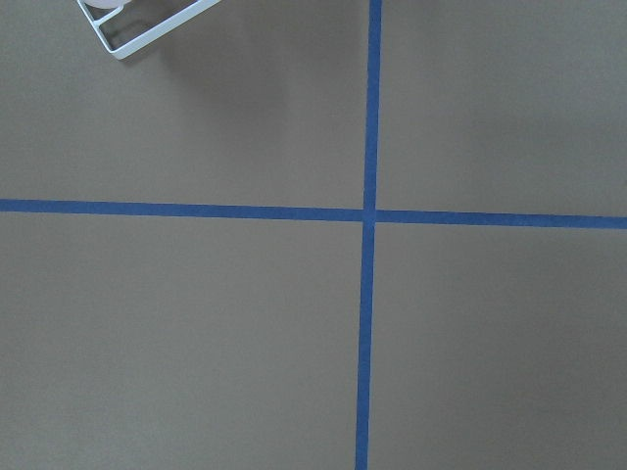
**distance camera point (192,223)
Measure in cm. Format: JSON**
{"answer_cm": 36.1}

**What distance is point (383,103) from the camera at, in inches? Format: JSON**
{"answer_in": 14.2}

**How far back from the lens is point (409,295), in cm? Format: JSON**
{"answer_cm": 36.2}

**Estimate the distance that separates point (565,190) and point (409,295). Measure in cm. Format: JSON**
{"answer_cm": 15.0}

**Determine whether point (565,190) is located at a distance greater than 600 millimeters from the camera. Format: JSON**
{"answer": false}

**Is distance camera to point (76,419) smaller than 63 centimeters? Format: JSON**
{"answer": true}

